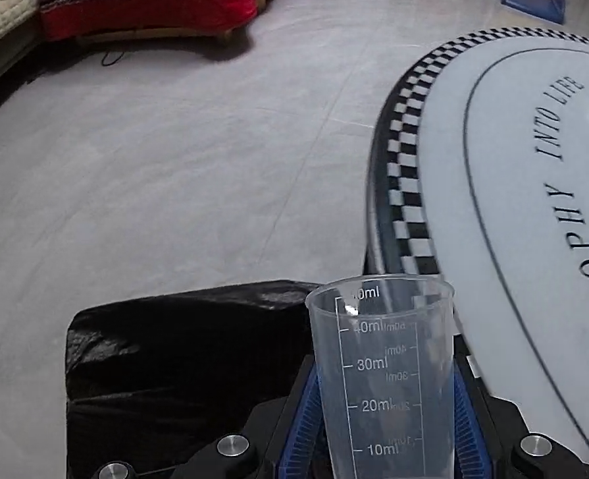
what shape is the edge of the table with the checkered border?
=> curved, rounded
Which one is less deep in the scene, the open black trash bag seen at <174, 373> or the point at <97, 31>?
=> Measured from the camera, the closer of the open black trash bag seen at <174, 373> and the point at <97, 31> is the open black trash bag seen at <174, 373>.
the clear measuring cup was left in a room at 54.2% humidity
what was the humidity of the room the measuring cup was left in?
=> 54.2%
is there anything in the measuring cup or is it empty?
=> looks empty
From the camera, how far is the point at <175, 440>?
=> The depth of the point at <175, 440> is 18 inches.
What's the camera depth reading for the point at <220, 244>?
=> The distance from the camera to the point at <220, 244> is 30 inches.
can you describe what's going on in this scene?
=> a clear plastic measuring cup is near the gripper's fingers at the bottom of the view, with black plastic behind it. to the right is a pale tabletop with a black and white checkered border and some lettering. the floor is light grey, and there's some red fabric in the background.
